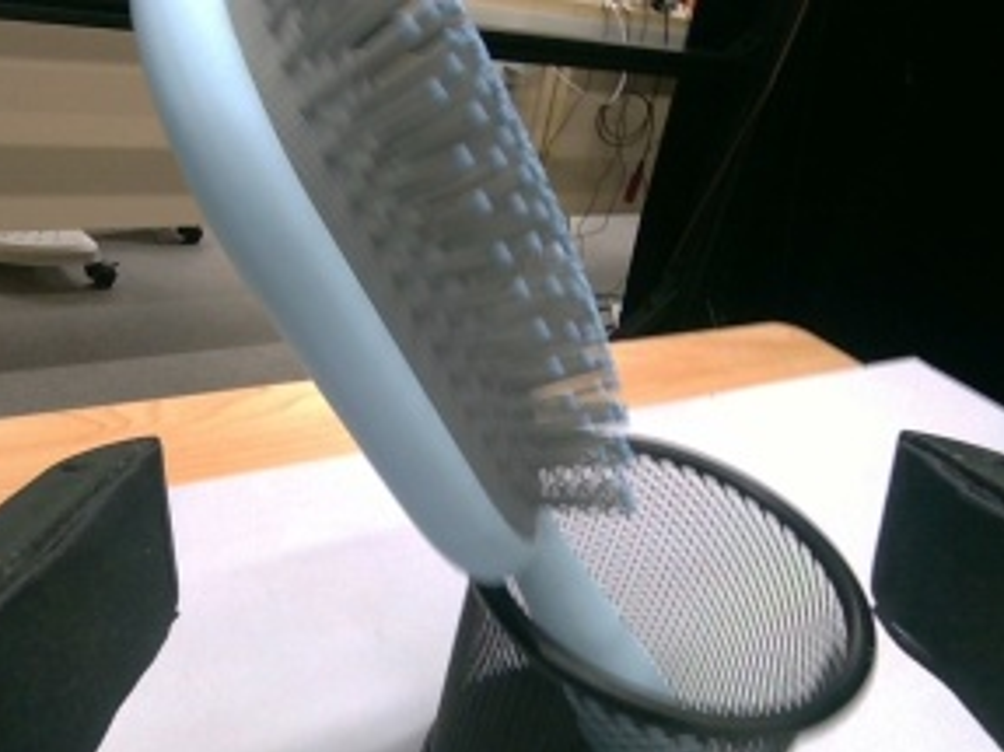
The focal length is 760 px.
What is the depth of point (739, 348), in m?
0.544
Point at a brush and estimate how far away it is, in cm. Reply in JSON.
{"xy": [365, 173], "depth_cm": 9.8}
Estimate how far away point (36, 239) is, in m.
1.634
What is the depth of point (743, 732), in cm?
13.2
